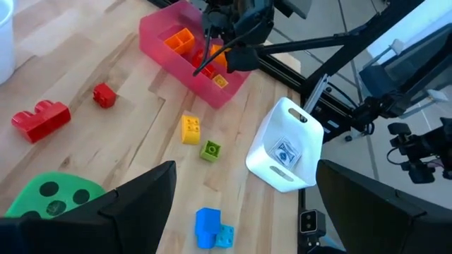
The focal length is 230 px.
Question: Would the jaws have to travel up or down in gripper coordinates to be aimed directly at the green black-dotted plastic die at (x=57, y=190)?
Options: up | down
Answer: down

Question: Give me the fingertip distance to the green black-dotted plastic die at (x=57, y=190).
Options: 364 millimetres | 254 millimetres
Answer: 254 millimetres

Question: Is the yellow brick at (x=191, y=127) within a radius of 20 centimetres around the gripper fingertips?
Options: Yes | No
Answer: No

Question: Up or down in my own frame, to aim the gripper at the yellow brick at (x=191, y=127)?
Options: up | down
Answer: down

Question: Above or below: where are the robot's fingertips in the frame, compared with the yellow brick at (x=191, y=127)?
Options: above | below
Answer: below

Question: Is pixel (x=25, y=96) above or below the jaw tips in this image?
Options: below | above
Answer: above

